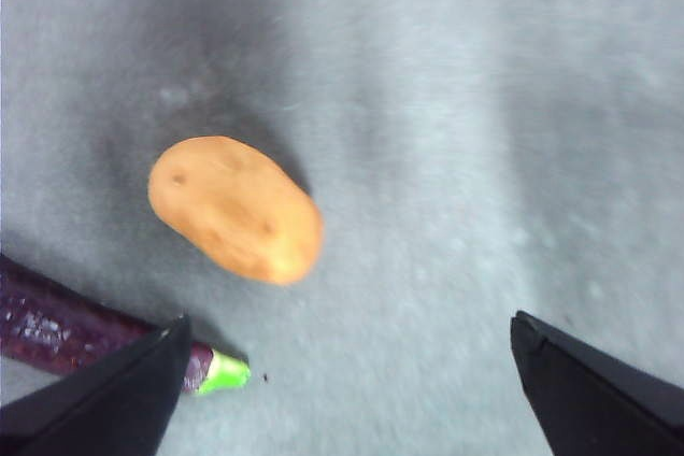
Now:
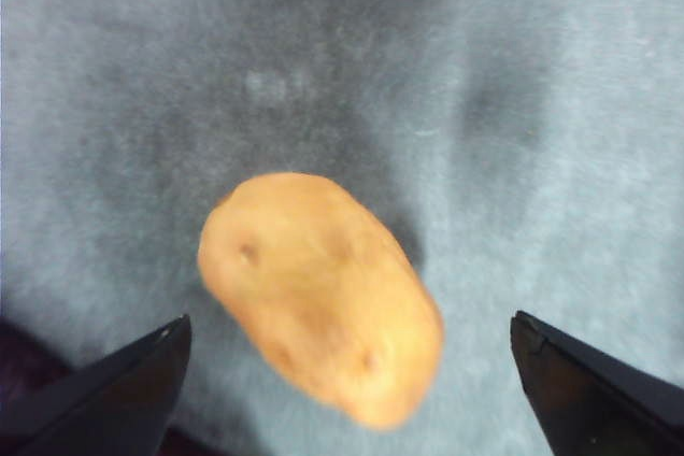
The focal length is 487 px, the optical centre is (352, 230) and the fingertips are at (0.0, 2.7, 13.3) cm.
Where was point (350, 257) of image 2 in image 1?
[241, 167]
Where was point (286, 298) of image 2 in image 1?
[207, 197]
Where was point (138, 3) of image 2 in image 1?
[80, 61]
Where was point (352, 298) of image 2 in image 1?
[248, 190]
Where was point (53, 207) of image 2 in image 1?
[47, 195]
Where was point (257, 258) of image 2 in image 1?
[184, 180]
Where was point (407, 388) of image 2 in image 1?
[298, 243]
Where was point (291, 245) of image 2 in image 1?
[203, 166]
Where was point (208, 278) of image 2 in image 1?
[157, 207]
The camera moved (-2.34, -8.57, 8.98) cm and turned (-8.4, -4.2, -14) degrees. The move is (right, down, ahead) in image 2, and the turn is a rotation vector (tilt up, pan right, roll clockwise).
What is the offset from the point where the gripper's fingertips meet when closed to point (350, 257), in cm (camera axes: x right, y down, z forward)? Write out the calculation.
Match in image 1: (241, 167)
Lens distortion: small
Corrected for the turn = (241, 167) rotated by (8.4, 4.2, 14) degrees = (302, 73)
Parallax in y = 73 − 257 = -184 px
Pixels from centre = 73 − 230 = -157 px
Depth = (focal length × move down − pixels from centre × move ahead) ÷ parallax = (487 × (-8.57) − (-157) × 8.98) ÷ (-184) = (-4173.59 − (-1409.86)) ÷ (-184) = -2763.73 ÷ (-184) = 15.0 cm
Right of the camera = (x − centre x) × depth ÷ focal length = (350 − 352) × 15.0 ÷ 487 = -0.1 cm
Down from the camera = (y − centre y) × depth ÷ focal length = (257 − 230) × 15.0 ÷ 487 = 0.8 cm
From the fingertips = (right, down, depth) − fingertips = (-0.1, 0.8, 15.0) − (0.0, 2.7, 13.3) = (-0.1, -1.9, 1.7) cm
Would closing now pinch that exact spot? no
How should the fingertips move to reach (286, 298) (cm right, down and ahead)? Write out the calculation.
Match in image 1: (207, 197)
Lens distortion: small
Corrected for the turn = (207, 197) rotated by (8.4, 4.2, 14) degrees = (263, 96)
Parallax in y = 96 − 298 = -202 px
Pixels from centre = 96 − 230 = -134 px
Depth = (focal length × move down − pixels from centre × move ahead) ÷ parallax = (487 × (-8.57) − (-134) × 8.98) ÷ (-202) = (-4173.59 − (-1203.32)) ÷ (-202) = -2970.27 ÷ (-202) = 14.7 cm
Right of the camera = (x − centre x) × depth ÷ focal length = (286 − 352) × 14.7 ÷ 487 = -2.0 cm
Down from the camera = (y − centre y) × depth ÷ focal length = (298 − 230) × 14.7 ÷ 487 = 2.1 cm
From the fingertips = (right, down, depth) − fingertips = (-2.0, 2.1, 14.7) − (0.0, 2.7, 13.3) = (-2.0, -0.6, 1.4) cm
Would closing now pinch that exact spot? no
